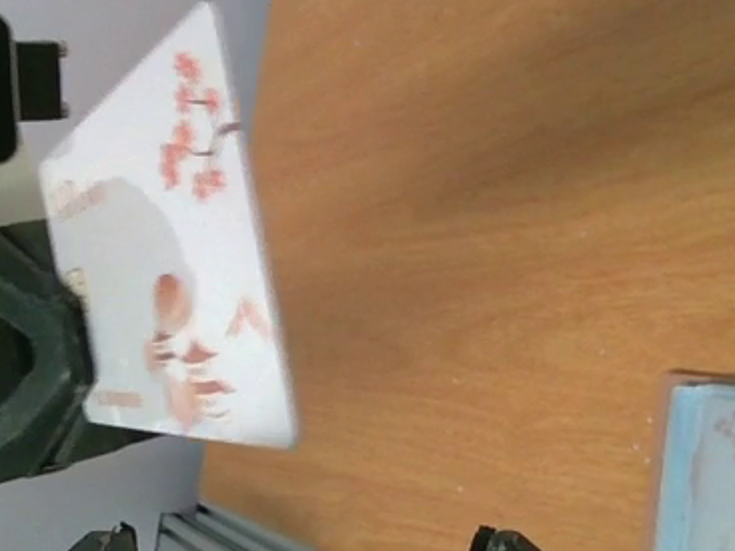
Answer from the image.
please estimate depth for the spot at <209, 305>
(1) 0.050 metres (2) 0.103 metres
2
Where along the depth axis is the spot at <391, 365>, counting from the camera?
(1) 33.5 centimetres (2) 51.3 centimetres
2
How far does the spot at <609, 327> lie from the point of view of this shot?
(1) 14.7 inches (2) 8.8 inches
1
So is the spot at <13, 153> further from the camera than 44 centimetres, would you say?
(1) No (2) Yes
1
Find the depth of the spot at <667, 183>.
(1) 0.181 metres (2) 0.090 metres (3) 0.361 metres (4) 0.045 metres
3
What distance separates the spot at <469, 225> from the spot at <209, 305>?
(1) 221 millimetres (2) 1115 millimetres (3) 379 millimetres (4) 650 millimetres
3
